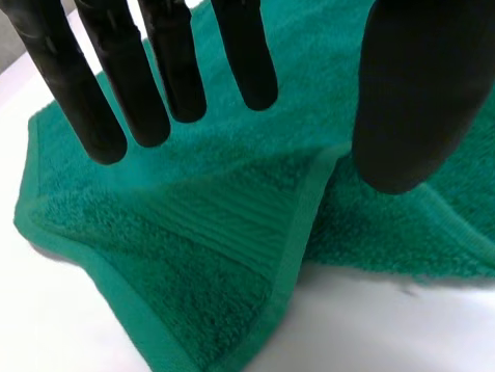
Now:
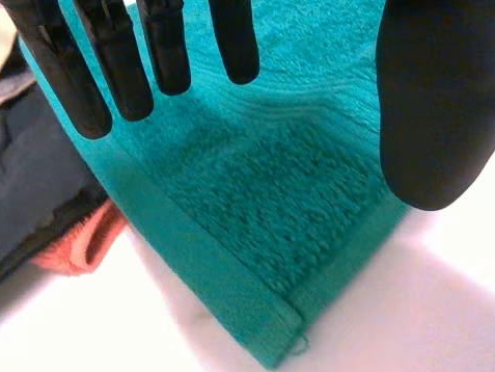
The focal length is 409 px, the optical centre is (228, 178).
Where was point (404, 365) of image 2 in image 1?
out of view
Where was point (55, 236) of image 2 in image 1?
out of view
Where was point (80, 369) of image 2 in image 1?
out of view
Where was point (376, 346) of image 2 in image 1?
out of view
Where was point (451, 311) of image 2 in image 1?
out of view
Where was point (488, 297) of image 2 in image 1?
out of view
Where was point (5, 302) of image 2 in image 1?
out of view
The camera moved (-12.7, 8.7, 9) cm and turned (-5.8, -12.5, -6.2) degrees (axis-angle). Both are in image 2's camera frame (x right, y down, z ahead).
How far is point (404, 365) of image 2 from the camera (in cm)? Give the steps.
In image 1: out of view, so can't triangulate
Depth by eye ≈ 12.8 cm
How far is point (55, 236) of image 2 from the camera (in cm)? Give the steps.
In image 1: out of view, so can't triangulate
Depth by eye ≈ 18.5 cm
